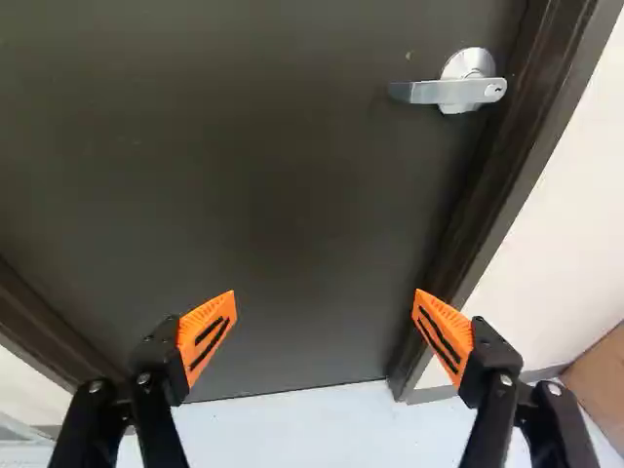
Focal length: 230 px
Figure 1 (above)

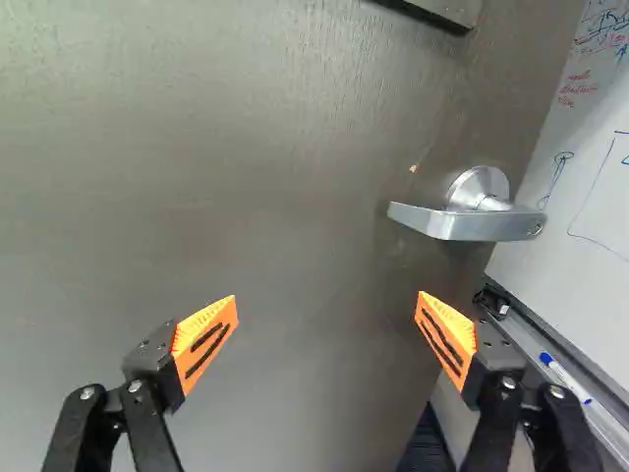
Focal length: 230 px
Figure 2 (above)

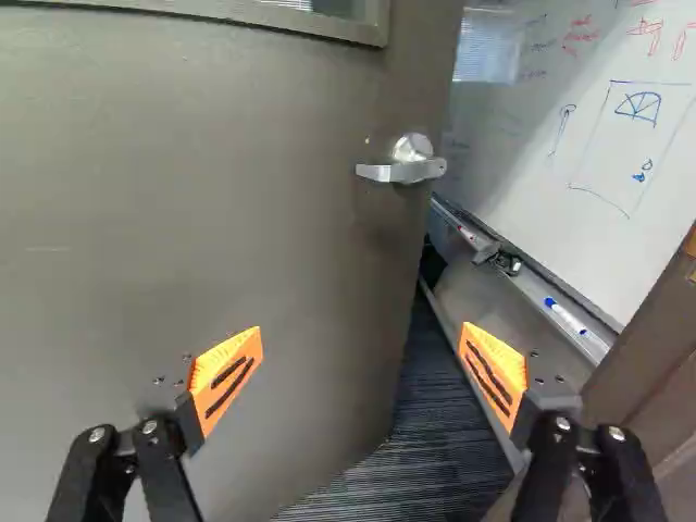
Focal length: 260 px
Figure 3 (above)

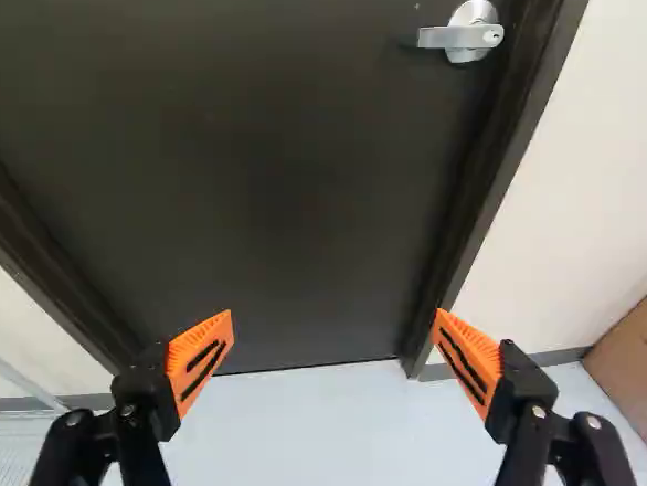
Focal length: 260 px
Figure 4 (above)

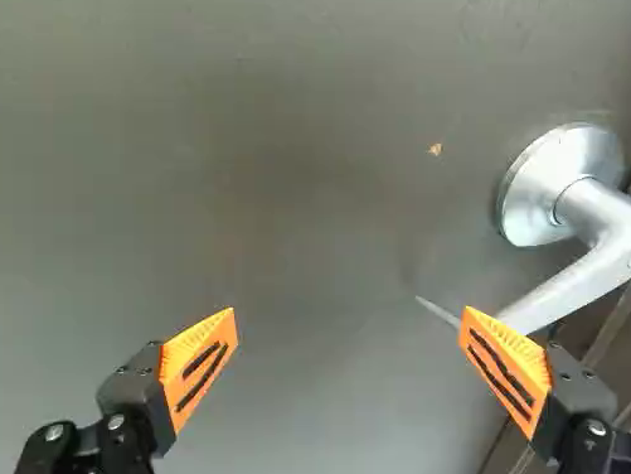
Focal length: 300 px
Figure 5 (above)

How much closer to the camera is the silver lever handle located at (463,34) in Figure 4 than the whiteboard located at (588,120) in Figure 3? 215 millimeters
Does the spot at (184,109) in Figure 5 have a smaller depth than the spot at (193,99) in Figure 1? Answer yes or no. yes
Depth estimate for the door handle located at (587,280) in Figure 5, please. 134 millimeters
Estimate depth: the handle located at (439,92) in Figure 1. 281 millimeters
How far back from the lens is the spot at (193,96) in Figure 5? 148 millimeters
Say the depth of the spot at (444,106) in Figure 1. 346 millimeters
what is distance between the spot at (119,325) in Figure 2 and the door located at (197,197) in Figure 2 138 millimeters
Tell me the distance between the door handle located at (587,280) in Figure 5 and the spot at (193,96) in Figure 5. 209 millimeters
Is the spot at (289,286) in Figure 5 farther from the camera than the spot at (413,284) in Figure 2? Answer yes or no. no
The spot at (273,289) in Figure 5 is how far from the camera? 207 millimeters
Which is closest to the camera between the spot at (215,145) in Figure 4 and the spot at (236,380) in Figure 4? the spot at (215,145) in Figure 4
